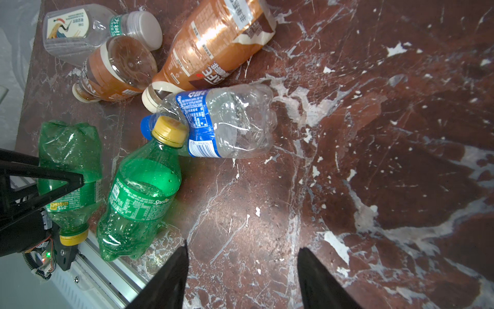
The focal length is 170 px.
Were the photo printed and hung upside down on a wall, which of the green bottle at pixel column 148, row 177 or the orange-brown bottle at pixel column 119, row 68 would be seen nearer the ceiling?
the green bottle
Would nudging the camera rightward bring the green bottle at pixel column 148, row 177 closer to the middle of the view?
no
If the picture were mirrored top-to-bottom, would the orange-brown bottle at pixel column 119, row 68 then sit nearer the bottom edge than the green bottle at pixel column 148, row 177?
yes
